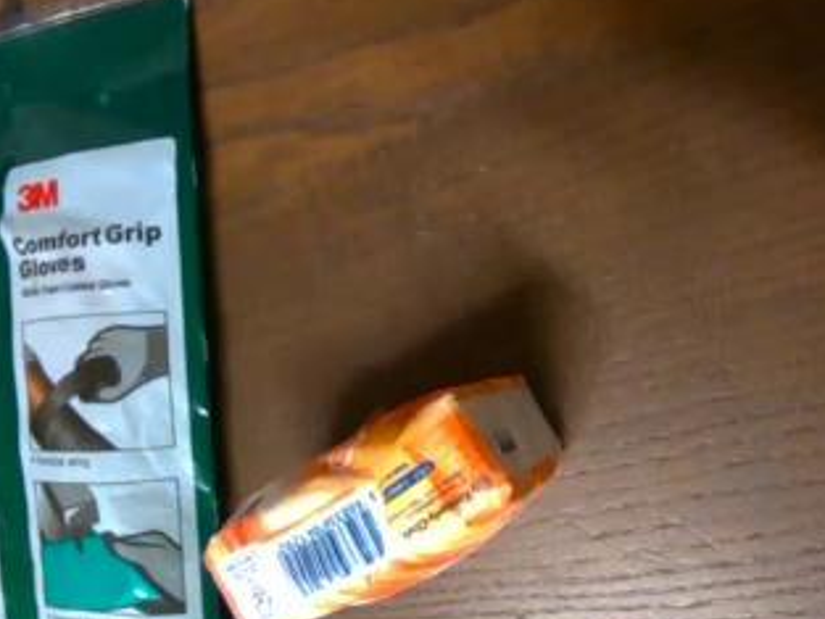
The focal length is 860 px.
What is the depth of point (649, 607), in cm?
20.7
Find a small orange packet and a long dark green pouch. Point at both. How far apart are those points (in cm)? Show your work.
Small orange packet: at (401, 501), depth: about 17.2 cm
Long dark green pouch: at (32, 122), depth: about 25.3 cm
Offset in the image plane: about 14.9 cm
Depth offset = 25.3 - 17.2 = 8.1 cm
Total distance = sqrt(offset in the image plane^2 + depth offset^2) = sqrt(14.9^2 + 8.1^2) = 17.0 cm
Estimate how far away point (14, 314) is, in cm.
25.4
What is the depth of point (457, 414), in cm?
16.7
